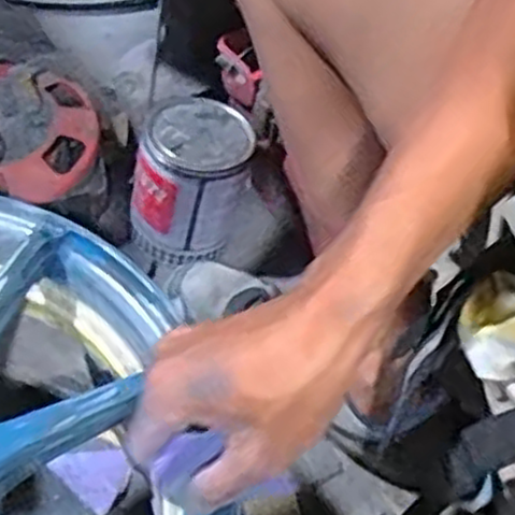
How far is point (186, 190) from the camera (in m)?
0.708
